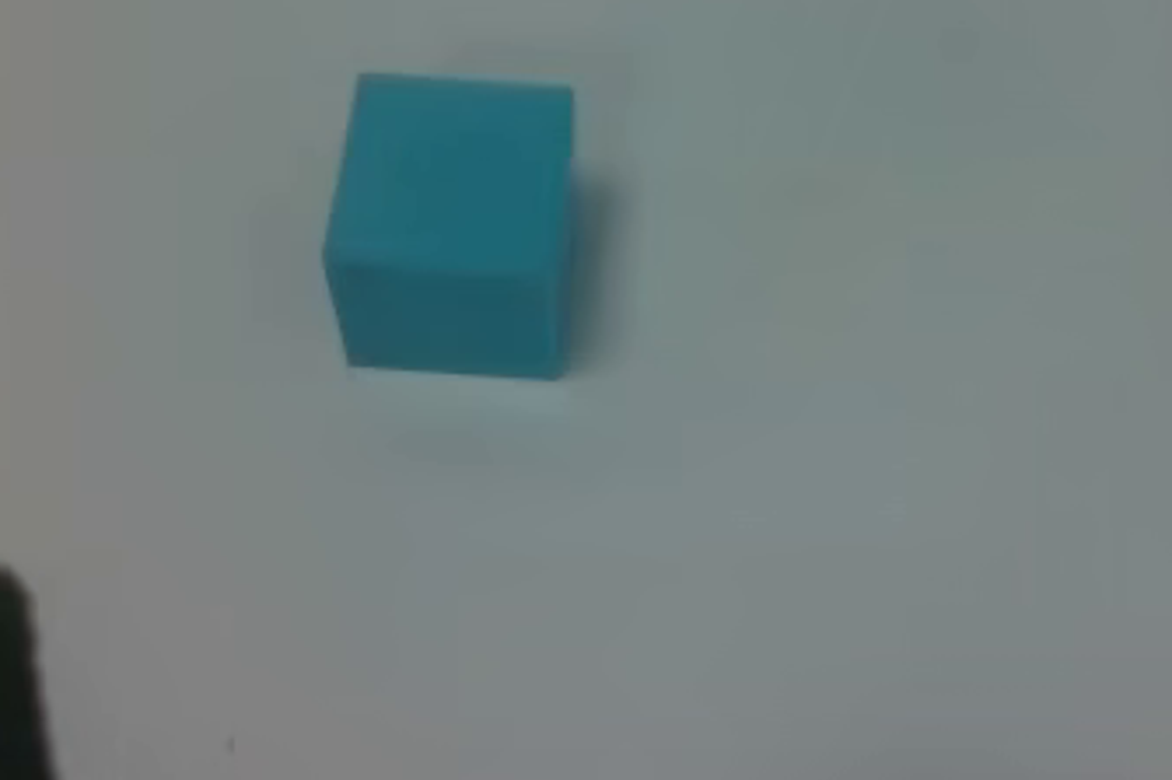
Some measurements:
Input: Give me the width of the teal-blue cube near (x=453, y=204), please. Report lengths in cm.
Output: 4.2
